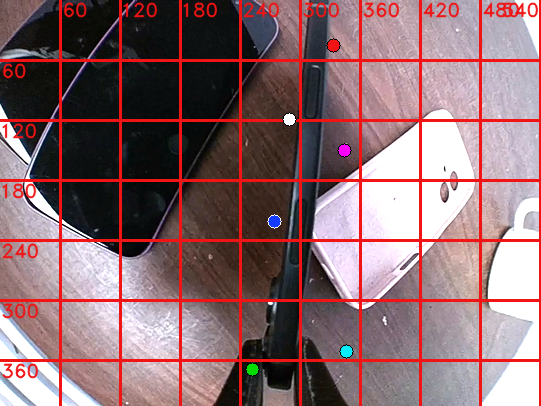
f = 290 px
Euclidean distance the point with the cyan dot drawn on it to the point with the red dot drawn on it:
20.3cm
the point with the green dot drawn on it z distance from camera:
7.1cm
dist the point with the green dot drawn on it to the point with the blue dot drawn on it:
8.9cm
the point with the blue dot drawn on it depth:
15.2cm
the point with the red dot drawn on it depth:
15.9cm
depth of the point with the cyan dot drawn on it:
17.7cm
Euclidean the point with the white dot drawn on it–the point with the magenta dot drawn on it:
3.9cm
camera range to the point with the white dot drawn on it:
15.2cm
